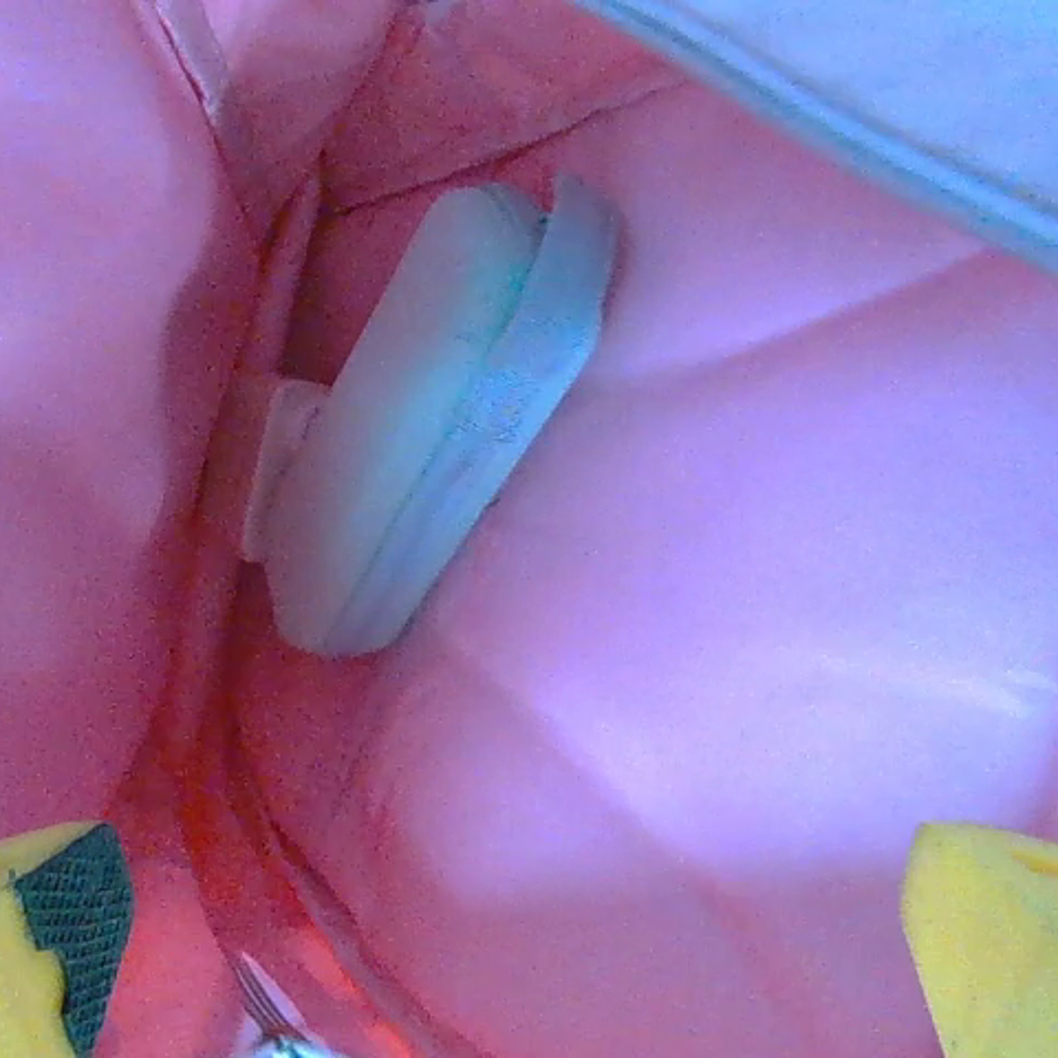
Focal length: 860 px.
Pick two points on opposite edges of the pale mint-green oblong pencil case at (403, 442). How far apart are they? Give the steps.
Physical size ≈ 18.3 cm
Edges: (280, 628), (576, 184)
Size in pixels = √((576 − 280)² + (628 − 184)²) = 534 px
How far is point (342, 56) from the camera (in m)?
0.285
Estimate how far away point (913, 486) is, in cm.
17.9
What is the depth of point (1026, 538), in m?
0.164
